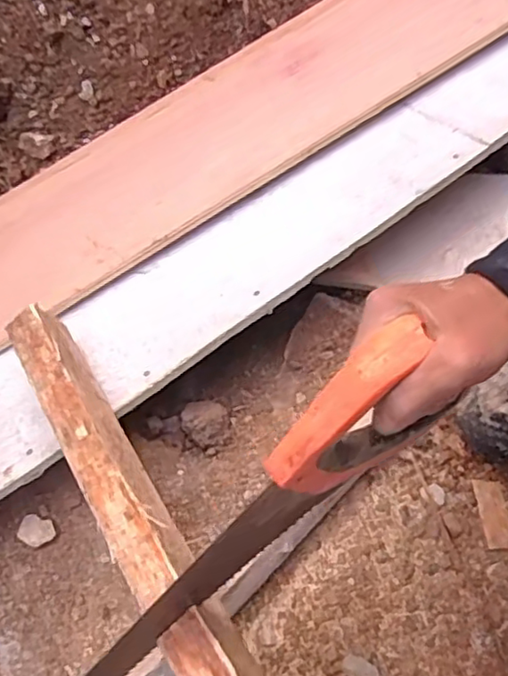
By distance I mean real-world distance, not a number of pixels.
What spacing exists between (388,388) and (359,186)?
1.430 ft

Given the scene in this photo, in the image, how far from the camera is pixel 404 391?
0.343 meters

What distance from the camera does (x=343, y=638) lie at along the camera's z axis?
558 millimetres

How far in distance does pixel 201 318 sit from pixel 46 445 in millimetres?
199

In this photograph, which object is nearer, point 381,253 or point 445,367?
point 445,367

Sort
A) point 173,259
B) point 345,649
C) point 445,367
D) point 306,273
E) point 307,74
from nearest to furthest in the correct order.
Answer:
point 445,367, point 345,649, point 306,273, point 173,259, point 307,74

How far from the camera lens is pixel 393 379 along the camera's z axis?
1.118 feet

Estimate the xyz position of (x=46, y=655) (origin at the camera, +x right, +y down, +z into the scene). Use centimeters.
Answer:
(-19.7, 30.3, 58.9)

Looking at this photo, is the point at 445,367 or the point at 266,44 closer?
the point at 445,367

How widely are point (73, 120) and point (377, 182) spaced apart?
486mm

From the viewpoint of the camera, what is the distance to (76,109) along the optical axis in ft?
3.131

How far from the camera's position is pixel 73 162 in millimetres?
925

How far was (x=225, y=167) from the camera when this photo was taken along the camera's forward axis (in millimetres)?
764

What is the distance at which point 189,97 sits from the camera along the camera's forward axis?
3.057ft

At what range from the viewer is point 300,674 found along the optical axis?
55.3 centimetres

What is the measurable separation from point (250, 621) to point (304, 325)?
0.326m

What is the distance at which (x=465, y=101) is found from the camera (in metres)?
0.759

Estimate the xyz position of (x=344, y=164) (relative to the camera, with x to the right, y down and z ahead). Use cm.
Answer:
(10.7, -20.2, 75.8)

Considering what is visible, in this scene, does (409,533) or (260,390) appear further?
(260,390)

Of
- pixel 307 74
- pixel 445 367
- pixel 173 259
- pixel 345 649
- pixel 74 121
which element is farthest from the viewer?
pixel 74 121

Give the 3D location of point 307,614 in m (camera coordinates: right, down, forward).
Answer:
(0.050, 0.258, 0.572)

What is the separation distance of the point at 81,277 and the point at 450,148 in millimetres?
437

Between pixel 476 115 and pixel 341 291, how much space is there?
24.9 centimetres
